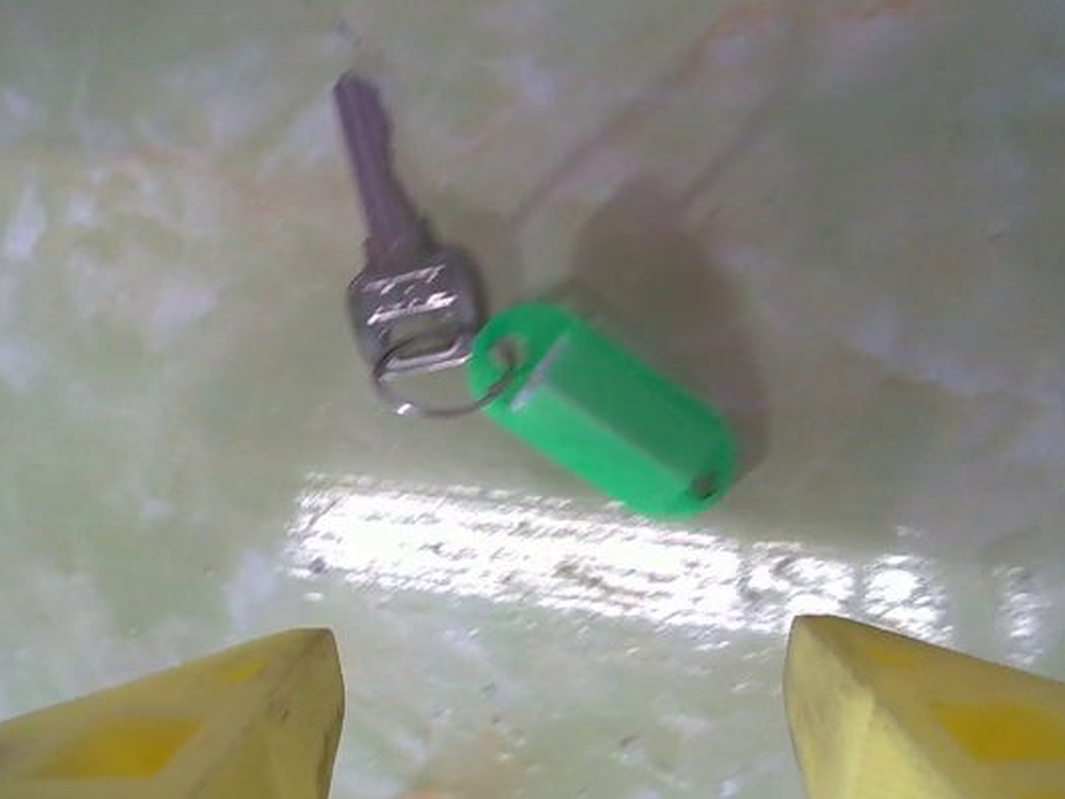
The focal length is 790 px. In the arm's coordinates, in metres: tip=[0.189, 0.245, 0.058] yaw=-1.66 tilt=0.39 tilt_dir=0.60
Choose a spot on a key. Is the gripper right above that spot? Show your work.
Key: pixel (414, 301)
Where the gripper would land: (628, 523)
Error right in the picture ≈ -0.038 m
Error up in the picture ≈ 0.039 m
Picture right, in the arm's axes = (cos(yaw), sin(yaw)) = (cos(-1.66), sin(-1.66)) = (-0.089, -0.996)
Picture up, in the arm's axes = (-sin(yaw), cos(yaw)) = (0.996, -0.089)
Move = error right * picture right + error up * picture up = -0.038 * (-0.089, -0.996) + 0.039 * (0.996, -0.089) = (0.042, 0.034) m
New position = tip + move = (0.189, 0.245) + (0.042, 0.034) = (0.231, 0.279) m
Distance to move = sqrt(0.042^2 + 0.034^2) = 0.054 m
Lined up (within 0.02 m)? 0.054 >= 0.02, so no
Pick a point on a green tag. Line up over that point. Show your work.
Green tag: pixel (585, 402)
Where the gripper would land: (628, 523)
Error right in the picture ≈ -0.006 m
Error up in the picture ≈ 0.023 m
Picture right, in the arm's axes = (cos(yaw), sin(yaw)) = (cos(-1.66), sin(-1.66)) = (-0.089, -0.996)
Picture up, in the arm's axes = (-sin(yaw), cos(yaw)) = (0.996, -0.089)
Move = error right * picture right + error up * picture up = -0.006 * (-0.089, -0.996) + 0.023 * (0.996, -0.089) = (0.023, 0.004) m
New position = tip + move = (0.189, 0.245) + (0.023, 0.004) = (0.212, 0.249) m
Distance to move = sqrt(0.023^2 + 0.004^2) = 0.023 m
Lined up already (within 0.02 m)? 0.023 >= 0.02, so no
